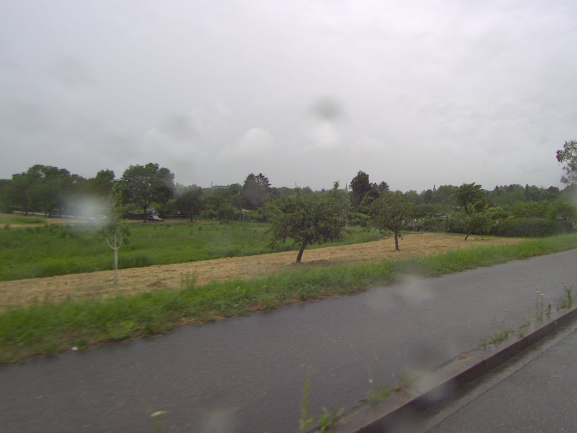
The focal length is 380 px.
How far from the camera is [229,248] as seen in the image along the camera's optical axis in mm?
32344

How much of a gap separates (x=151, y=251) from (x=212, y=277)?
12624mm

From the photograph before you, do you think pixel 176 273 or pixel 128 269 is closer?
pixel 176 273

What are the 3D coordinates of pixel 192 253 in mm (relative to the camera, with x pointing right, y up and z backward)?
(-7589, -2804, -31045)

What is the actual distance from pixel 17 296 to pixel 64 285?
9.87ft

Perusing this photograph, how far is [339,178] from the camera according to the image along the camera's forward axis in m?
22.2

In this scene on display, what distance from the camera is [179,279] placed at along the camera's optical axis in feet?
59.0

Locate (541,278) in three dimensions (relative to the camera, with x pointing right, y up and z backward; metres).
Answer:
(4.91, -1.16, -7.20)

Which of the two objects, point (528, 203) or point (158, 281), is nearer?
point (158, 281)

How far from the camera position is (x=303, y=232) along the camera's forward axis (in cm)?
2143

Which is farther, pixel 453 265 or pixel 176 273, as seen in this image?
pixel 176 273

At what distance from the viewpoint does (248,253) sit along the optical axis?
33.0 metres

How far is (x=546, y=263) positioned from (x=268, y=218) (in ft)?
52.1

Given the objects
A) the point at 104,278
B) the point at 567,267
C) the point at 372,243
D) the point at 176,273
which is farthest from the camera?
the point at 372,243

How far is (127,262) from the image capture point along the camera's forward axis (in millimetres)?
27253

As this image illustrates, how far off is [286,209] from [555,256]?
14.6 metres

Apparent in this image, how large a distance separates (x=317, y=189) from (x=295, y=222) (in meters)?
2.32

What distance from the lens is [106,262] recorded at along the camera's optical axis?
26.5m

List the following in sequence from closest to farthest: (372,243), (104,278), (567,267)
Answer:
(567,267)
(104,278)
(372,243)

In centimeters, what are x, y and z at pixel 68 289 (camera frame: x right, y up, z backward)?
(-921, -294, -1664)

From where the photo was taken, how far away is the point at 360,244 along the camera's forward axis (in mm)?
37962

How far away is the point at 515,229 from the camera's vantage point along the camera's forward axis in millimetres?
42498

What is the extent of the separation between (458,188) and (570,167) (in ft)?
44.8
